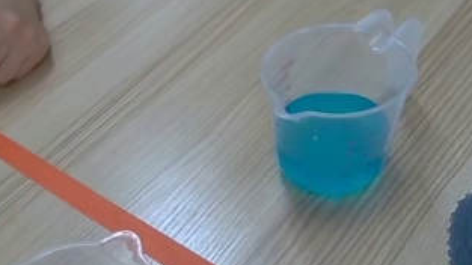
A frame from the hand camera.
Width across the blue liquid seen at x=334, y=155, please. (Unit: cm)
6.7 cm
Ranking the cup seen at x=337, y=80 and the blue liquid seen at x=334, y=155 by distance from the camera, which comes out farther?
The cup
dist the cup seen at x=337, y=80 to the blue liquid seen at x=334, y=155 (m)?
0.082 m
